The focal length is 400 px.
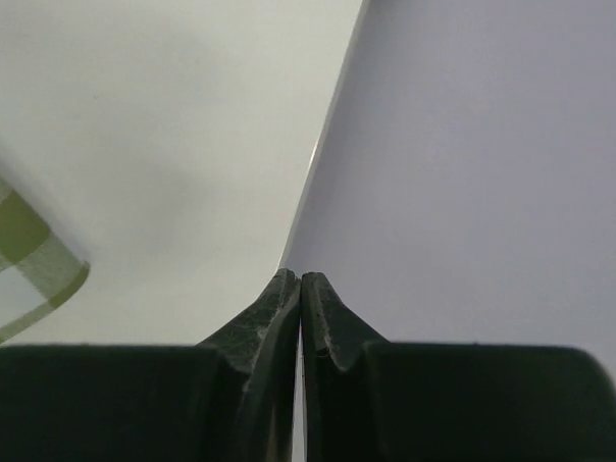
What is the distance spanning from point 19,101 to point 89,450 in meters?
0.188

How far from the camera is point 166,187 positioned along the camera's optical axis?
9.08 inches

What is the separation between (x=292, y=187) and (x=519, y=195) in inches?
6.27

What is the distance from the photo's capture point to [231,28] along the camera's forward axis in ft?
0.726

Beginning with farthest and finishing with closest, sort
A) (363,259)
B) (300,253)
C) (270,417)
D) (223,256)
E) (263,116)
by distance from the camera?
(300,253) → (363,259) → (223,256) → (263,116) → (270,417)

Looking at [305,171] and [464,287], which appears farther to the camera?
[305,171]

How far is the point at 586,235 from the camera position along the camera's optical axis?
24.1 cm

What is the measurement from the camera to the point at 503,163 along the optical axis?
27.1cm

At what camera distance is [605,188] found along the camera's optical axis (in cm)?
23.6

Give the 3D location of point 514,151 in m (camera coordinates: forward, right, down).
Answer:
(0.267, 0.139, -0.053)

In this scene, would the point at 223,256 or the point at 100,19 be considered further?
the point at 223,256

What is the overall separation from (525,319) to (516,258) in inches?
1.59

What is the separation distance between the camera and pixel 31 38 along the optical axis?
161 mm

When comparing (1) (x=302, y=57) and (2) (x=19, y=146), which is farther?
(1) (x=302, y=57)

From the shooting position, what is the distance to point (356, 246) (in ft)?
1.109

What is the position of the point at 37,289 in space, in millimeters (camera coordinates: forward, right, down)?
(184, -126, 27)

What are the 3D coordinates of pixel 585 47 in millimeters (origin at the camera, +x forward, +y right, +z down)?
(243, 172, -114)

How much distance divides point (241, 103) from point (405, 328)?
205mm

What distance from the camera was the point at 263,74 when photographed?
0.249 m

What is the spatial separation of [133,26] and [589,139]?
0.264m

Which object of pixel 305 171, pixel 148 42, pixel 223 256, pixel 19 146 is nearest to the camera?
pixel 19 146

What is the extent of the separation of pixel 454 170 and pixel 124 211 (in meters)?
0.222

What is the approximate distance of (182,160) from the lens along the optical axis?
0.231 m
